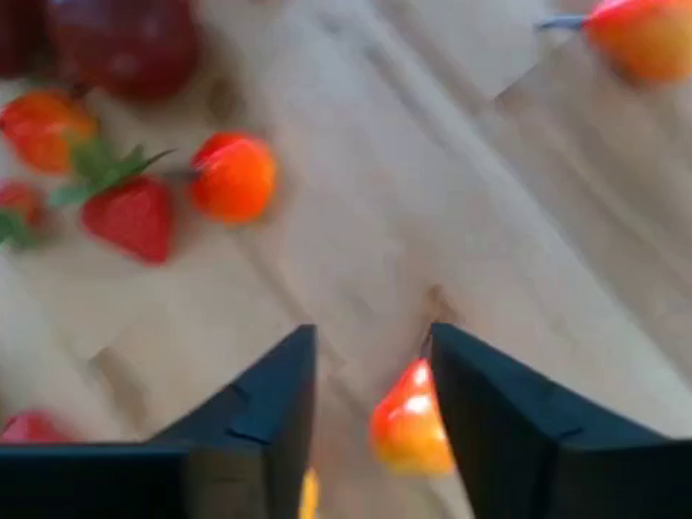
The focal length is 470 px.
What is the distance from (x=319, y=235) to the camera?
0.563 feet

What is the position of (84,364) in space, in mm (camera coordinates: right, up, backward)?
(-108, -43, -189)

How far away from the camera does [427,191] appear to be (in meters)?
0.165

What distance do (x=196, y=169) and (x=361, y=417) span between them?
0.104 metres

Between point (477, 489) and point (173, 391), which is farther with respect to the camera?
point (173, 391)

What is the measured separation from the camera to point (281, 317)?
17.5 cm

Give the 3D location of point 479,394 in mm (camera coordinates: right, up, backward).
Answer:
(22, -23, -79)

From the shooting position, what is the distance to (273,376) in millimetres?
76

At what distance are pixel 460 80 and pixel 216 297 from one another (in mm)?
119

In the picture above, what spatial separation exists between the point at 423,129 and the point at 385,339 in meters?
0.076

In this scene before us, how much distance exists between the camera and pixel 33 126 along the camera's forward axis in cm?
15.9

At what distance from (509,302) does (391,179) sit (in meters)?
0.059

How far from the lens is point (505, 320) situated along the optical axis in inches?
6.36

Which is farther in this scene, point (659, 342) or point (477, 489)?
point (659, 342)

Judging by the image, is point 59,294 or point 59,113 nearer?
point 59,113

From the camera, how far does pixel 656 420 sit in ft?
0.508

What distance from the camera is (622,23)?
139 millimetres

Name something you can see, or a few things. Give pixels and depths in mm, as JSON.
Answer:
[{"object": "small orange-red fruit", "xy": [411, 418], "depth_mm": 145}, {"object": "wooden desk", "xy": [342, 216], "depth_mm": 170}]
